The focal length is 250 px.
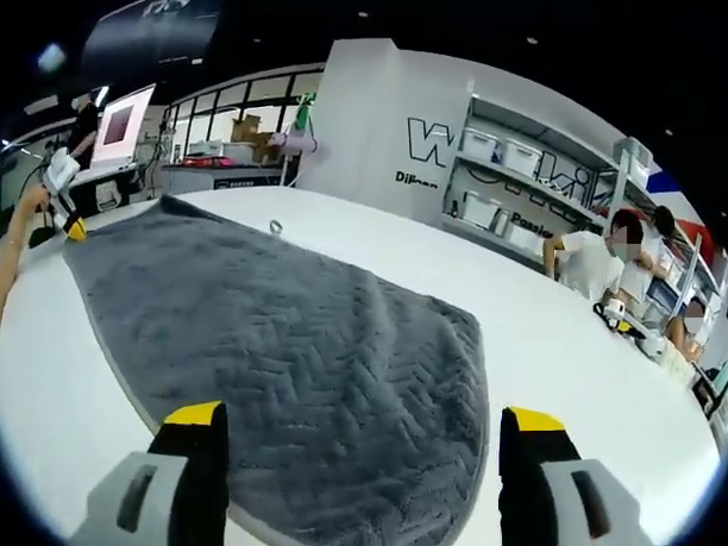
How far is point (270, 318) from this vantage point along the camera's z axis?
222mm

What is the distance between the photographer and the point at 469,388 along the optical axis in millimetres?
177

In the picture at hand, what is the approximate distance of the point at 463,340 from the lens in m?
0.257

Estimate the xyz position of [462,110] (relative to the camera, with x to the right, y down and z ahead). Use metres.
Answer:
(0.995, -1.696, 2.035)

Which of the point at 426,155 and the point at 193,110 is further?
the point at 193,110

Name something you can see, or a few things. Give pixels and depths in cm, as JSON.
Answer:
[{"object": "towel", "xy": [281, 340], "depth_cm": 19.9}]

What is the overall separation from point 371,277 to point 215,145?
2745mm

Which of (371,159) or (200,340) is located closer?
(200,340)

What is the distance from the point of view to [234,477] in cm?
8.6

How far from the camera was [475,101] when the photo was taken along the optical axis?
1.571 m

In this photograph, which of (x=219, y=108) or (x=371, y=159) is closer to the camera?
(x=371, y=159)

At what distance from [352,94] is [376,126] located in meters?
0.495

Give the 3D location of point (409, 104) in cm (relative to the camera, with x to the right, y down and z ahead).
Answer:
(47.8, -180.2, 218.7)

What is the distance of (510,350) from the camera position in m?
0.272

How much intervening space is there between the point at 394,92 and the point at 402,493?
2.949m

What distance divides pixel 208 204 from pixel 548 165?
9.142ft

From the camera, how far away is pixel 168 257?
271mm

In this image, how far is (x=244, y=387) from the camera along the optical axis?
0.146 meters
